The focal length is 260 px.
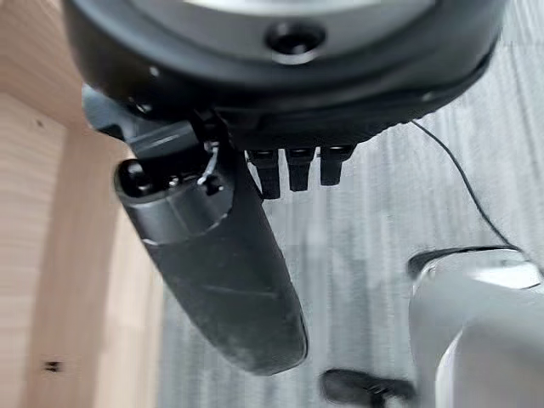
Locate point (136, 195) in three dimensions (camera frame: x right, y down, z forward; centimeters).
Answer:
(-3.2, -0.4, 6.2)

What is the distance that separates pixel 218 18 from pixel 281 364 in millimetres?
114

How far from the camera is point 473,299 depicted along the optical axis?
0.198 meters

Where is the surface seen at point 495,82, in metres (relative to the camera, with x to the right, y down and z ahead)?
(0.522, -0.299, 0.587)

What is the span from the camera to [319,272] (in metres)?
0.579

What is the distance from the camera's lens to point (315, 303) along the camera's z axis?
567 millimetres

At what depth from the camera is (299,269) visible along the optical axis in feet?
1.934

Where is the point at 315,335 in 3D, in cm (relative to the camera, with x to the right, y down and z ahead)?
(9.8, 26.8, 55.4)

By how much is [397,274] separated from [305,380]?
0.296 metres

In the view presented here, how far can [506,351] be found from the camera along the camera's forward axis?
0.501 feet

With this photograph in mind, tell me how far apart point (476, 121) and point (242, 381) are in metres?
0.782

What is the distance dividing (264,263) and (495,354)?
17.8 cm

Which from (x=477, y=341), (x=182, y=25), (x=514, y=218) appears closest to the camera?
(x=182, y=25)

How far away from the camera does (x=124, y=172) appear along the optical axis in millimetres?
62

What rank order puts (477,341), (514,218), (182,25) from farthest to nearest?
1. (514,218)
2. (477,341)
3. (182,25)

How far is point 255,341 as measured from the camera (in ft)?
0.302

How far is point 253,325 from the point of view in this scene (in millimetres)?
88

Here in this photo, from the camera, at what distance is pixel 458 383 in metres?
0.175

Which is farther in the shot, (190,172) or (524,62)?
(524,62)

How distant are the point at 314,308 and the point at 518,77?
70.6cm

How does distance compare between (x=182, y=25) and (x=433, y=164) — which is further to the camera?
(x=433, y=164)

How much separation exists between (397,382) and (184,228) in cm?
61.5

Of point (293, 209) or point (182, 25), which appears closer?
point (182, 25)
